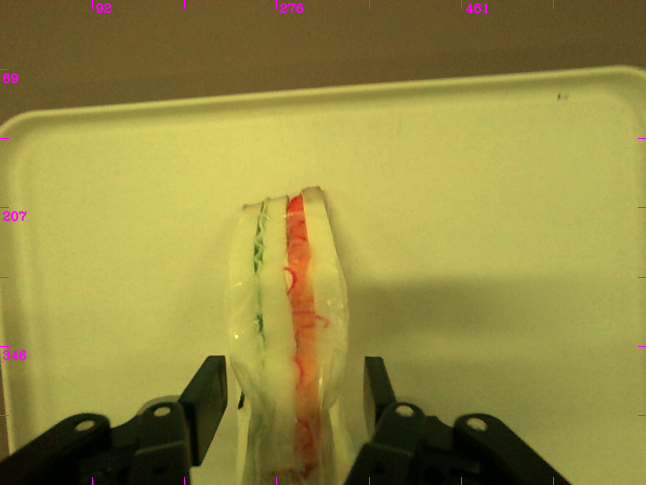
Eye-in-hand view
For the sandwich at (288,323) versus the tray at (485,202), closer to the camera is the sandwich.
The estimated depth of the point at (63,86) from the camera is 8.9 inches.
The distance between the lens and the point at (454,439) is 4.1 inches.
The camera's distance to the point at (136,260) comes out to 8.9 inches.
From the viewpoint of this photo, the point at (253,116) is 8.7 inches away.
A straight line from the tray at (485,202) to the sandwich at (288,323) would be 5.3 inches long.
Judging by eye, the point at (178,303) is 8.9 inches from the camera.
